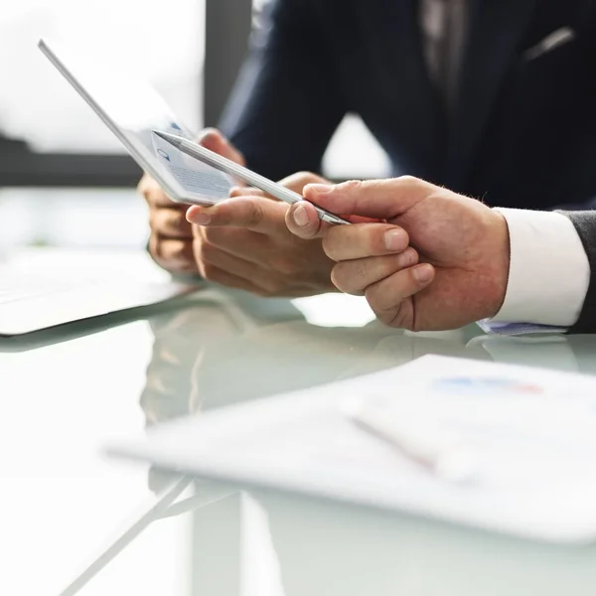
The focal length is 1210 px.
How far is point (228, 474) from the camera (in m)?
0.567
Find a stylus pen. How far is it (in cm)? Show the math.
Location: (242, 174)
Edge pixels: (155, 130), (348, 222)
Span in the image = sqrt((348 - 155)**2 + (222 - 130)**2) = 214 px
Actual span ~ 14.9 cm
Depth = focal length * actual span / span in the image = 1210 * 14.9 / 214 = 84.2 cm
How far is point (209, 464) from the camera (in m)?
0.571
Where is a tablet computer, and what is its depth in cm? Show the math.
Location: (139, 124)
Edge pixels: (42, 39), (217, 200)
Span in the image = sqrt((217 - 42)**2 + (200 - 39)**2) = 238 px
Actual span ~ 17.3 cm
Depth = focal length * actual span / span in the image = 1210 * 17.3 / 238 = 88.0 cm
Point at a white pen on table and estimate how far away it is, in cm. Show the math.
Location: (412, 441)
Edge pixels: (341, 403), (475, 476)
Span in the image = sqrt((475 - 341)**2 + (476 - 403)**2) = 153 px
Actual span ~ 7.3 cm
Depth = focal length * actual span / span in the image = 1210 * 7.3 / 153 = 57.7 cm
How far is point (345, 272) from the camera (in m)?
0.894
